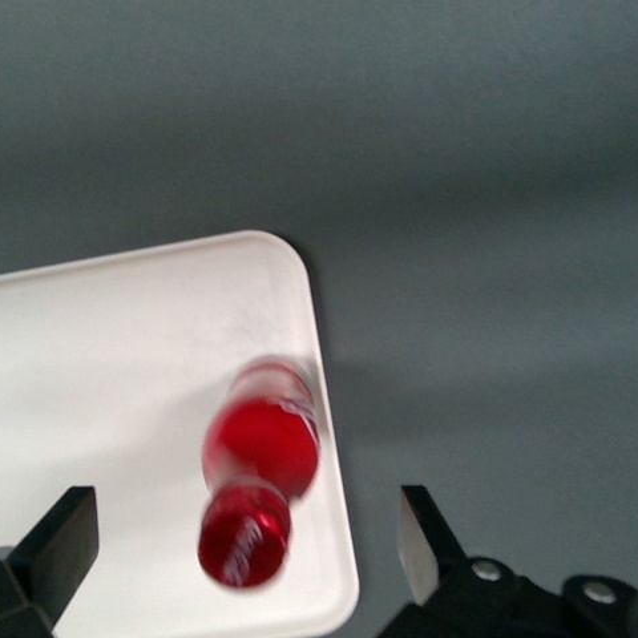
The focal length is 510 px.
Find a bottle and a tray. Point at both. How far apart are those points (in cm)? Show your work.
Bottle: at (261, 444), depth ≈ 19.9 cm
Tray: at (4, 391), depth ≈ 32.8 cm
Offset in the image plane ≈ 16.9 cm
Depth offset = 32.8 - 19.9 = 12.9 cm
Straight-line distance = √(offset in the image plane² + depth offset²) = √(16.9² + 12.9²) = 21.3 cm
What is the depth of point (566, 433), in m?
0.329
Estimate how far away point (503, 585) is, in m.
0.091
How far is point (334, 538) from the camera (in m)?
0.334
